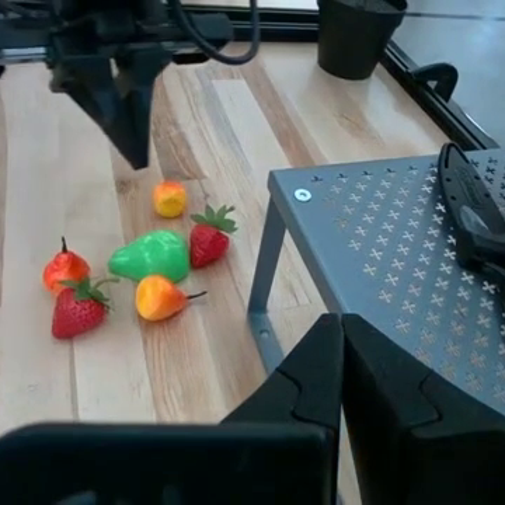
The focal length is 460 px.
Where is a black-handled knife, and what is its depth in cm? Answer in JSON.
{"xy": [491, 246], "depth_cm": 22.0}
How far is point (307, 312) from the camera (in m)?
0.36
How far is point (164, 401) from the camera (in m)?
0.29
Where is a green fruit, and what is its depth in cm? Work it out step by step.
Location: (155, 253)
Endpoints: (114, 254), (188, 257)
Apparent size = √((188 − 114)² + (257 − 254)²) = 74 px
Real size ≈ 5.6 cm
Depth = focal length × real size ÷ apparent size = 460 × 5.6 ÷ 74 = 34.8 cm
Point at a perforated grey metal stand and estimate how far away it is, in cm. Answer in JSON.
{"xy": [358, 211], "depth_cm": 24.1}
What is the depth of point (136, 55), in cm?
29.8
